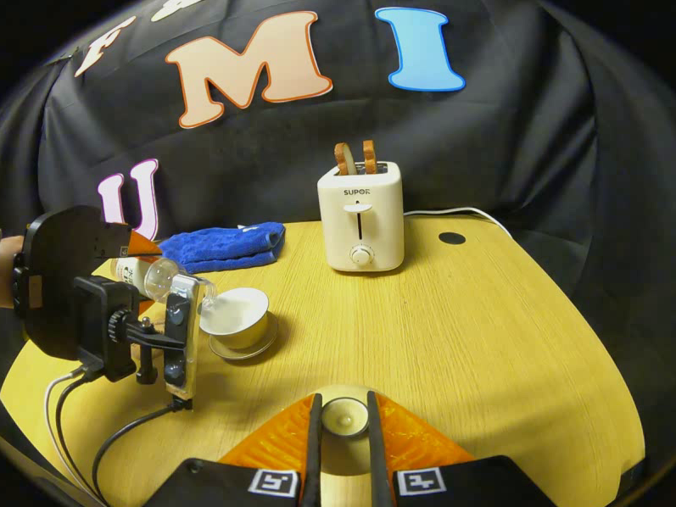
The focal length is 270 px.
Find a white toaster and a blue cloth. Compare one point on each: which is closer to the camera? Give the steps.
White toaster: pixel (362, 215), depth: about 37.1 cm
Blue cloth: pixel (211, 249), depth: about 50.8 cm
Compare the depths: 37.1 < 50.8
Closer to the camera: white toaster
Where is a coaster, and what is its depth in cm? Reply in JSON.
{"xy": [230, 353], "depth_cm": 28.9}
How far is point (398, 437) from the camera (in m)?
0.098
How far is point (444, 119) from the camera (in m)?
0.453
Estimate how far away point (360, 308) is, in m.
0.363
